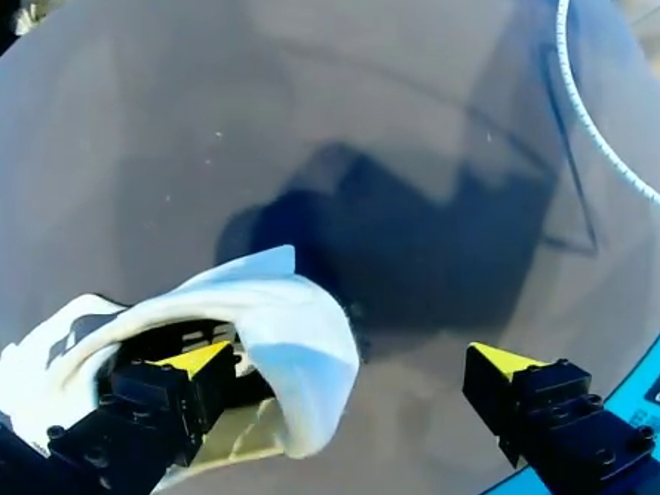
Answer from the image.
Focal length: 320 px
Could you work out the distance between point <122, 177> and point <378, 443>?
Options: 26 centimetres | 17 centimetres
26 centimetres
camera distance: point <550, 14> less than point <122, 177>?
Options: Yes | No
No
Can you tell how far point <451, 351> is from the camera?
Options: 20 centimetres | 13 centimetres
20 centimetres
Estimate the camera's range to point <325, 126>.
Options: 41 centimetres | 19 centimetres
19 centimetres
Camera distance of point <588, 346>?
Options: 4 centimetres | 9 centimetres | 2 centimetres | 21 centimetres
21 centimetres
